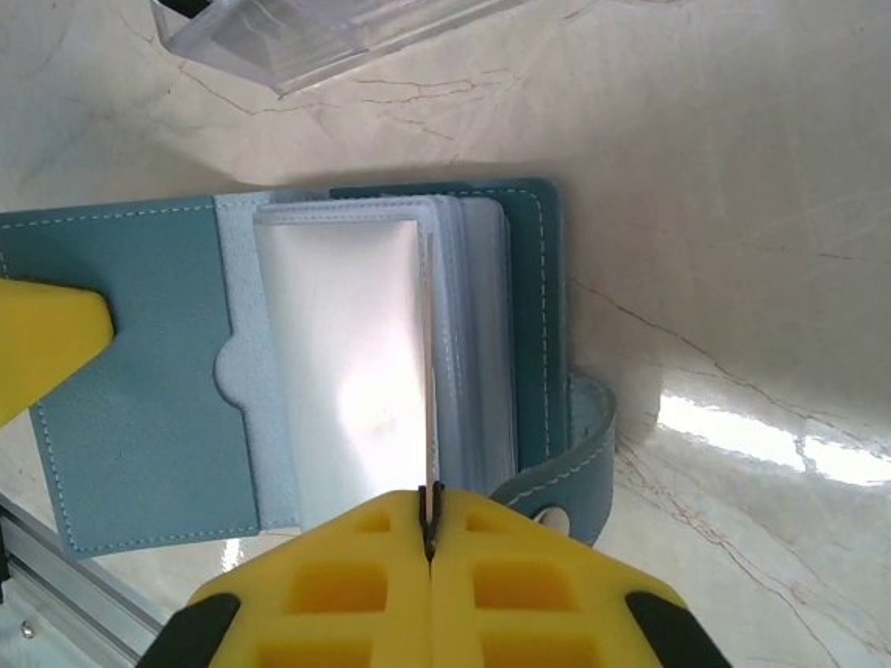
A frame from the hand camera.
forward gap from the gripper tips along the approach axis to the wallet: 0.08 m
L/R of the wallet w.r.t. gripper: Left
